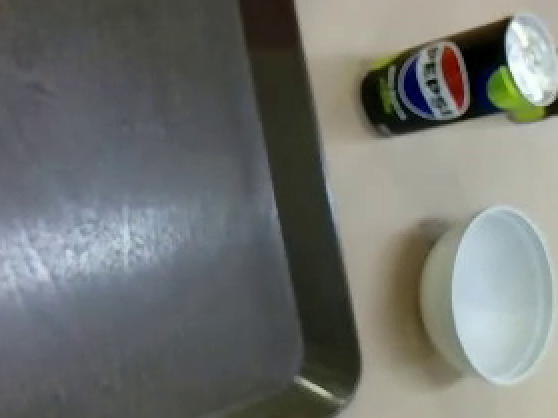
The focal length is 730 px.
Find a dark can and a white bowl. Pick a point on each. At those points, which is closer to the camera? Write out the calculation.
Dark can: at (503, 67), depth ≈ 36.5 cm
White bowl: at (489, 297), depth ≈ 50.6 cm
Compare the depths: 36.5 < 50.6
Closer to the camera: dark can
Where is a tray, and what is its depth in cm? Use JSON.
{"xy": [35, 239], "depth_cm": 30.9}
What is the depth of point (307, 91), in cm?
39.2
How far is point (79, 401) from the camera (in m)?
0.318
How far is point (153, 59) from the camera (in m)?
0.360
